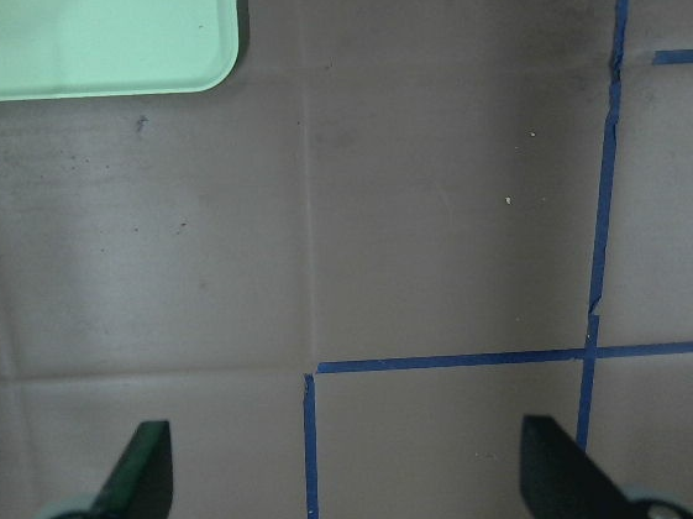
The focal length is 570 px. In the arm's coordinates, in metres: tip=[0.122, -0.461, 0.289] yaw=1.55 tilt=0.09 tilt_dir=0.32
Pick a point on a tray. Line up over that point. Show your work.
Tray: at (113, 11)
Going straight down, the gripper lands at: (307, 233)
Offset right in the picture ≈ -0.131 m
Offset up in the picture ≈ 0.163 m
Picture right, in the arm's axes = (cos(yaw), sin(yaw)) = (cos(1.55), sin(1.55)) = (0.021, 1.000)
Picture up, in the arm's axes = (-sin(yaw), cos(yaw)) = (-1.000, 0.021)
Move = offset right · picture right + offset up · picture up = -0.131 · (0.021, 1.000) + 0.163 · (-1.000, 0.021) = (-0.166, -0.128) m
Goal = tip + move = (0.122, -0.461) + (-0.166, -0.128) = (-0.044, -0.589) m
Length of the move = √((-0.166)² + (-0.128)²) = 0.210 m
Already lined up (within 0.02 m)? 0.210 ≥ 0.02, so no
